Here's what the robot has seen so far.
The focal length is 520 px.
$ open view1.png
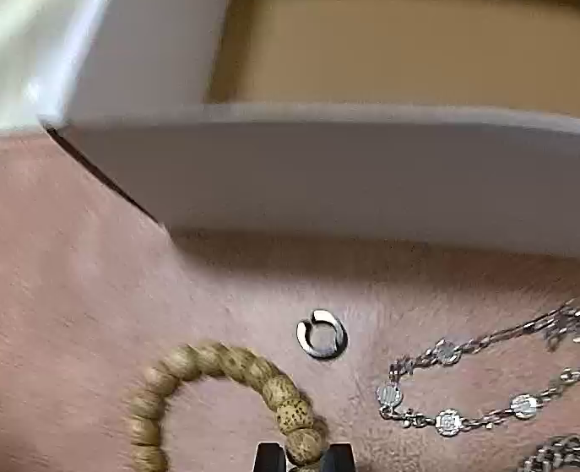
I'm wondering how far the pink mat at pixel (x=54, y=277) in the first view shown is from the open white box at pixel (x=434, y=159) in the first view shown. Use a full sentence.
The actual distance between the open white box at pixel (x=434, y=159) in the first view shown and the pink mat at pixel (x=54, y=277) in the first view shown is close to 13.3 centimeters.

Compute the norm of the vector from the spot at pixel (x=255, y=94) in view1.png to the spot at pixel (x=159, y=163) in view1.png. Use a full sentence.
From the spot at pixel (x=255, y=94) in view1.png to the spot at pixel (x=159, y=163) in view1.png it is 6.8 centimeters.

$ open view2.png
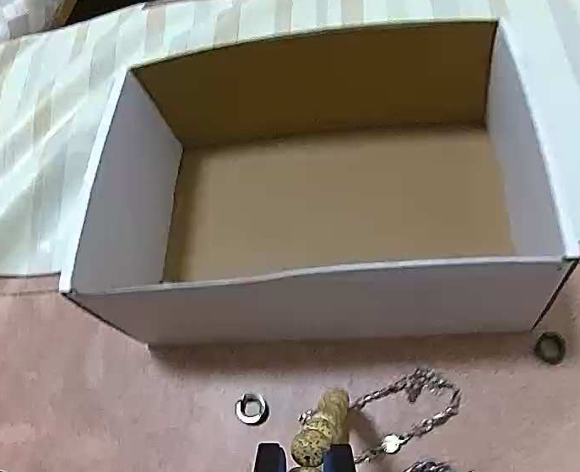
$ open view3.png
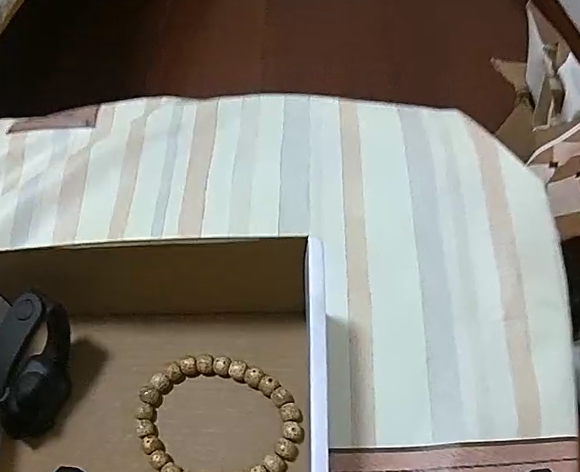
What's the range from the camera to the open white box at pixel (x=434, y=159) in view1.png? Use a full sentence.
The depth at the open white box at pixel (x=434, y=159) in view1.png is 10.6 centimeters.

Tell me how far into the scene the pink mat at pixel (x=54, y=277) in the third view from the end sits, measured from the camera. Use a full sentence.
The pink mat at pixel (x=54, y=277) in the third view from the end lies at roughly 17.0 centimeters from the camera.

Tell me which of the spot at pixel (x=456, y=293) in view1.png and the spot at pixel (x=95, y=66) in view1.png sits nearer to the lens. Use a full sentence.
Looking at the spot at pixel (x=456, y=293) in view1.png and the spot at pixel (x=95, y=66) in view1.png, the camera sits closer to the spot at pixel (x=95, y=66) in view1.png.

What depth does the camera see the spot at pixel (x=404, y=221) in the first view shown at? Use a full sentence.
The estimated depth of the spot at pixel (x=404, y=221) in the first view shown from the camera is 13.9 centimeters.

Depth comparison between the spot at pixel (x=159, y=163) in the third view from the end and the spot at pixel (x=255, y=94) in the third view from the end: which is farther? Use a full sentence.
Of the spot at pixel (x=159, y=163) in the third view from the end and the spot at pixel (x=255, y=94) in the third view from the end, the camera is farther from the spot at pixel (x=255, y=94) in the third view from the end.

